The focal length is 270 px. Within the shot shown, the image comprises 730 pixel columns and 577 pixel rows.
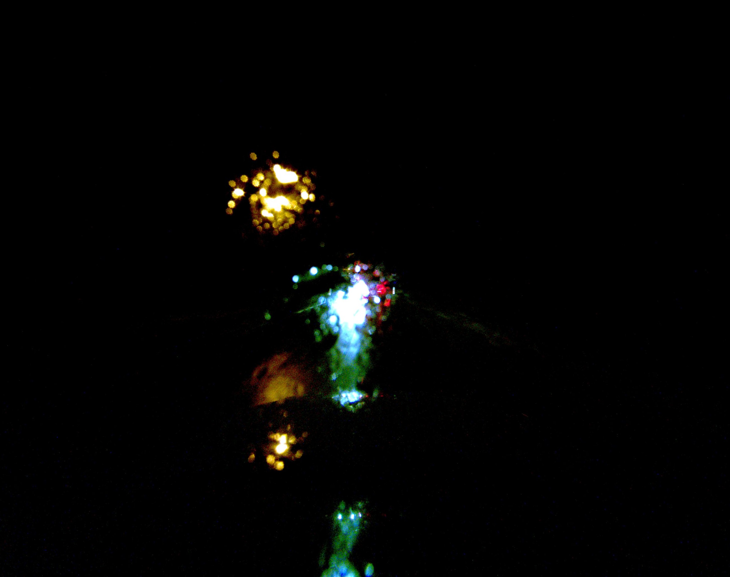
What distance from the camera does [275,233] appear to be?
52578 mm

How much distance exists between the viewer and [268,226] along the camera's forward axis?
51.0 ft

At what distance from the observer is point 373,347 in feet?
22.8

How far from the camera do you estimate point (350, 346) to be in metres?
6.99

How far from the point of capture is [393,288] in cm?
4048

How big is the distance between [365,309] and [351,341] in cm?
1772

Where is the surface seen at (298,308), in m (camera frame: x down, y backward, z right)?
(1.42, -17.91, -4.66)

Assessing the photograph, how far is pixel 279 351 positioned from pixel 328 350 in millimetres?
1178

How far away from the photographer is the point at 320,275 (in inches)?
1583

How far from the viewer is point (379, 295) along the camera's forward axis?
25417 mm

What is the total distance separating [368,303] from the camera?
25335 mm

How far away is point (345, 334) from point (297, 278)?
46.4m

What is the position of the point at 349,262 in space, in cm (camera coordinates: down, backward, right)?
(-642, -7168, -527)

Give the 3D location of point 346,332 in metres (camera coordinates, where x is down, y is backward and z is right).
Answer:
(1.50, -9.03, -0.79)

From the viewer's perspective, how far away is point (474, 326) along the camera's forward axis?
9.39 meters
